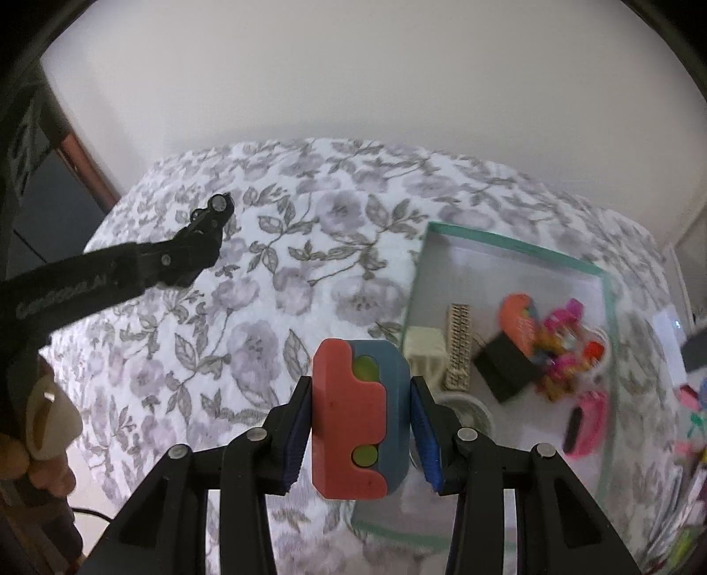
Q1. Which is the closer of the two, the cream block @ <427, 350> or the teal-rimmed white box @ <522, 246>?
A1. the cream block

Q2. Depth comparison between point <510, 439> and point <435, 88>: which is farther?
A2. point <435, 88>

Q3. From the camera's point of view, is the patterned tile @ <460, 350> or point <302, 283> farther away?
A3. point <302, 283>

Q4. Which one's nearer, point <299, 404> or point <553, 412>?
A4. point <299, 404>

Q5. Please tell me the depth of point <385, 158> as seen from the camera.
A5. roughly 373mm

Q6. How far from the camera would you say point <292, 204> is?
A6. roughly 345mm

